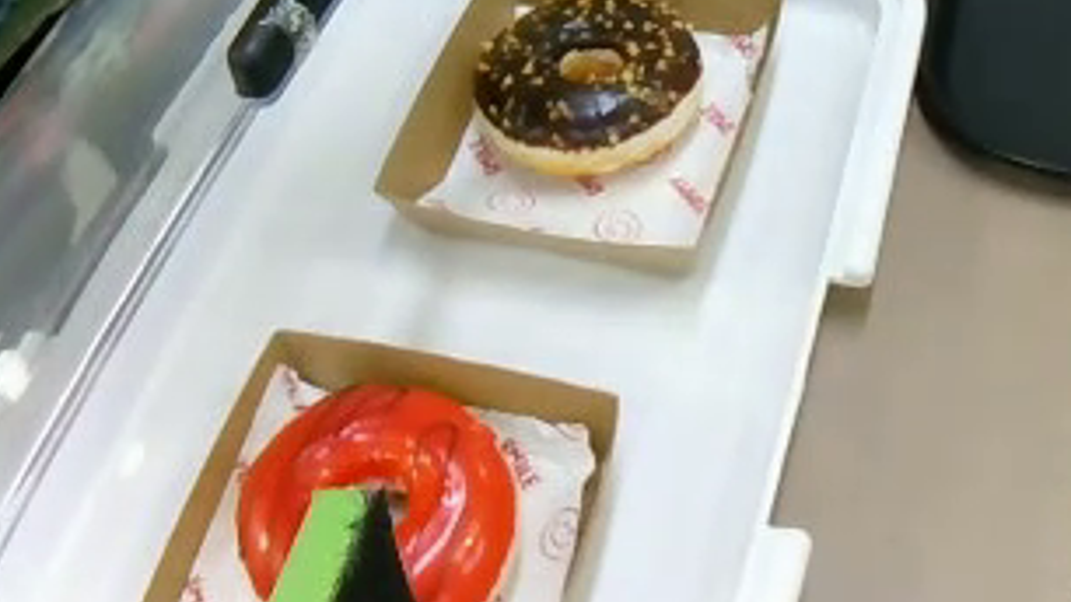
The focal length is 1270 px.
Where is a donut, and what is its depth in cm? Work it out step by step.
Location: (589, 82)
Edge pixels: (474, 84), (701, 84)
Apparent size = 701 - 474 = 227 px
Physical size ~ 9.3 cm
Distance from the camera = focal length * physical size / apparent size = 1270 * 9.3 / 227 = 52.0 cm
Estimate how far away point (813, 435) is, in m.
0.430
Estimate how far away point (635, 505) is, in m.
0.413
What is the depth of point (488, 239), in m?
0.486
